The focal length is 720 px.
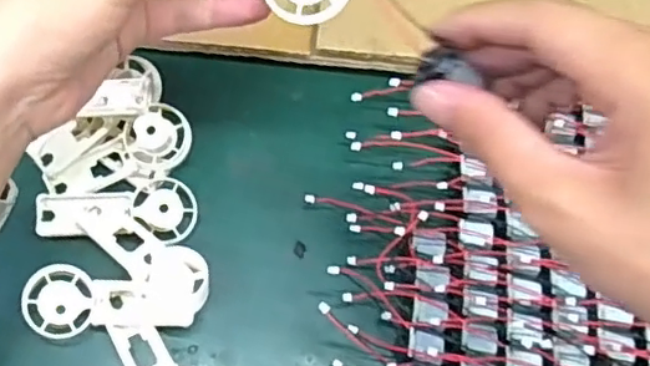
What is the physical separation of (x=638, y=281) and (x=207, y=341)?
0.238 m

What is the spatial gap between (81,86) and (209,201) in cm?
15.2

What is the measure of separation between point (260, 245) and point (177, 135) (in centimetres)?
8.3

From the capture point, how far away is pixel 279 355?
16.02 inches

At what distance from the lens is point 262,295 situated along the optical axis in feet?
1.375

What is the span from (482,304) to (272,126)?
0.525 feet

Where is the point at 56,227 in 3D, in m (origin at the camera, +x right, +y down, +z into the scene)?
(-0.157, 0.026, 0.400)

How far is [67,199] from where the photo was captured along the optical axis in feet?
1.342

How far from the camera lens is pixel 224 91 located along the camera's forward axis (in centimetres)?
45.7

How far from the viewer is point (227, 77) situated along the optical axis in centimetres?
46.1

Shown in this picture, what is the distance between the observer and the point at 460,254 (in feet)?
1.406

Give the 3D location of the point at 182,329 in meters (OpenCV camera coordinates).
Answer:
(-0.082, 0.083, 0.404)

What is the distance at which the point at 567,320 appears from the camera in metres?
0.420

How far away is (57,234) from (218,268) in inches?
3.79

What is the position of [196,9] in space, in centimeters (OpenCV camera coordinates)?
(-6.1, -8.1, 32.8)

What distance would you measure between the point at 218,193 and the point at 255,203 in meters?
0.023

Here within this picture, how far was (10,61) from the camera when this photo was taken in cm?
24.9

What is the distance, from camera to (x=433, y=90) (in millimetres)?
277
